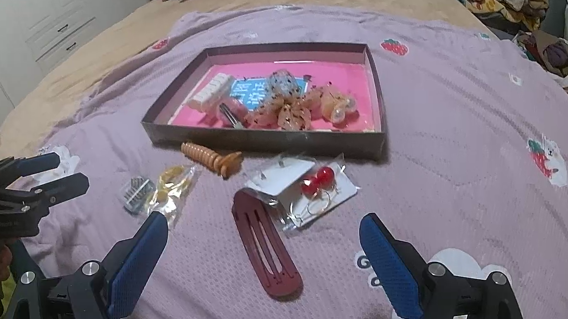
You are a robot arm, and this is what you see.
(1) What's the depth to the tray, in inches? Digits only.
Solution: 16.0
(2) I'm curious how wide the dark pink comb is. Use inches. Digits only.
Solution: 1.3
(3) Camera distance of the lilac quilt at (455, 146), in inches? Digits only.
Solution: 9.6
